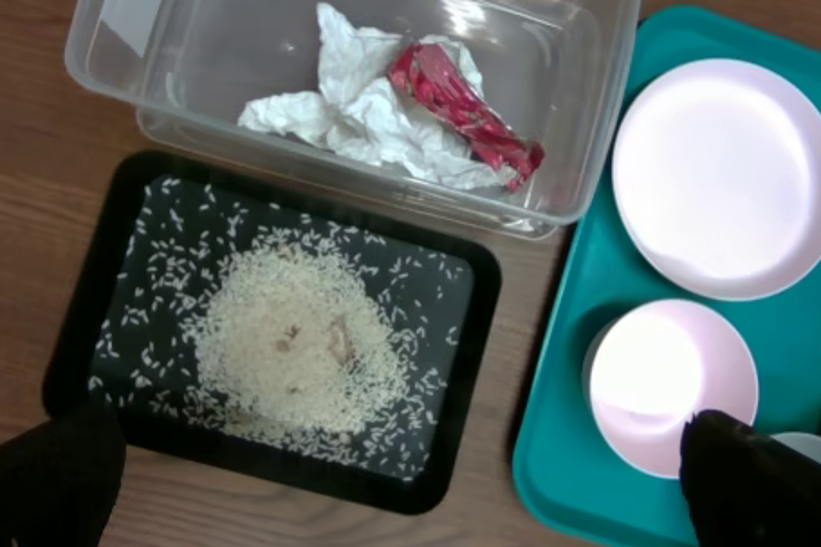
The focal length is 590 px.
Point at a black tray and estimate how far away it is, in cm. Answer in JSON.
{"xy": [177, 213], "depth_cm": 42.2}
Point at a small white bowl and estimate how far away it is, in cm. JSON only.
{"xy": [670, 369], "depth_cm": 44.6}
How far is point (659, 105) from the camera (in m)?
0.46
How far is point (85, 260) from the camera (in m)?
0.41
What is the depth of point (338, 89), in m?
0.41
